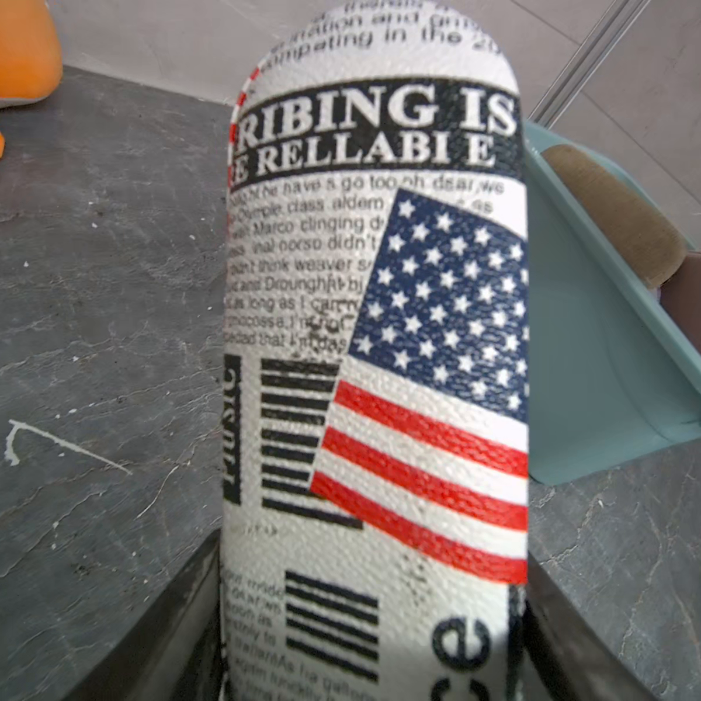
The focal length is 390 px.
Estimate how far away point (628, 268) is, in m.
0.274
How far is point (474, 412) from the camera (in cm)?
6.4
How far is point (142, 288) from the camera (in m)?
0.303
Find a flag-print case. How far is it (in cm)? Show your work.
Pixel: (378, 340)
Edges: (224, 350), (528, 350)
Apparent size = 528 - 224 = 304 px
True size ~ 5.5 cm
Distance = focal length * true size / apparent size = 390 * 5.5 / 304 = 7.1 cm
